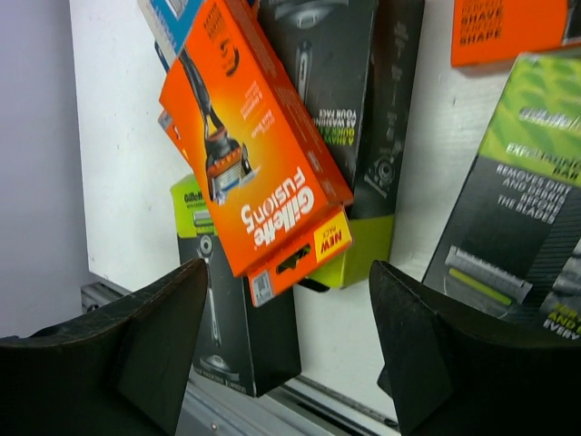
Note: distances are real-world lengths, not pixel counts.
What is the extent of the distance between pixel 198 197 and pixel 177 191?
0.109 feet

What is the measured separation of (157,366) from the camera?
0.314ft

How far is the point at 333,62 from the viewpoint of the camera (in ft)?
0.676

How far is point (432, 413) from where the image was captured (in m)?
0.081

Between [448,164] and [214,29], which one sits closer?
[448,164]

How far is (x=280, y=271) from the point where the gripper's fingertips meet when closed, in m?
0.081

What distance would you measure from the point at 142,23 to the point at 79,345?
1.726 feet

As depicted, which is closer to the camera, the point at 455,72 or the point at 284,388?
the point at 455,72

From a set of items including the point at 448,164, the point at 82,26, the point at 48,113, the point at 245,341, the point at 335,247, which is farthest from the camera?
the point at 48,113

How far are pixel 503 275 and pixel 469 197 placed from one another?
0.037 metres

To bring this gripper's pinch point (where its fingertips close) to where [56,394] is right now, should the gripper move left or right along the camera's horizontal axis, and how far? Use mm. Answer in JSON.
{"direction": "left", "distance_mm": 34}

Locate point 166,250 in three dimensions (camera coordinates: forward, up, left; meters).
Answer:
(0.478, -0.045, 0.163)

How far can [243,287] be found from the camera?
11.13 inches

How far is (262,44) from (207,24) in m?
0.047

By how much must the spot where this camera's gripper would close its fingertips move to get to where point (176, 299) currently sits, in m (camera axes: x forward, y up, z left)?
(-0.038, -0.007, 0.032)

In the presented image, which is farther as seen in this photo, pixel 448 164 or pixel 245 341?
pixel 245 341

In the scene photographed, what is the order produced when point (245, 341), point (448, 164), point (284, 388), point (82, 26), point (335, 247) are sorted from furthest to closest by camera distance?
point (82, 26), point (284, 388), point (245, 341), point (448, 164), point (335, 247)

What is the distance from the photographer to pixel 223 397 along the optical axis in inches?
16.19

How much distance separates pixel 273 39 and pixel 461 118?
130 millimetres

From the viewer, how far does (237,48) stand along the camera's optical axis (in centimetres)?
22.5

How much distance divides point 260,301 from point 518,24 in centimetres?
20.8

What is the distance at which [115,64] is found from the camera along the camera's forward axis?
0.545 metres

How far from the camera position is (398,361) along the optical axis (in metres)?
0.106

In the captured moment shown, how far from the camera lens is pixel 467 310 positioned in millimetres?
88

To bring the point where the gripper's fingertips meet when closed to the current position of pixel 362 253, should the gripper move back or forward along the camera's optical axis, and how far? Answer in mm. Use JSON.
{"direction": "forward", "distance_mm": 74}

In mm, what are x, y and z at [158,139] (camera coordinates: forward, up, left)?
(469, 102, 171)

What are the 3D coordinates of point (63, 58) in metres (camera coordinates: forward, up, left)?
(0.696, 0.311, 0.444)
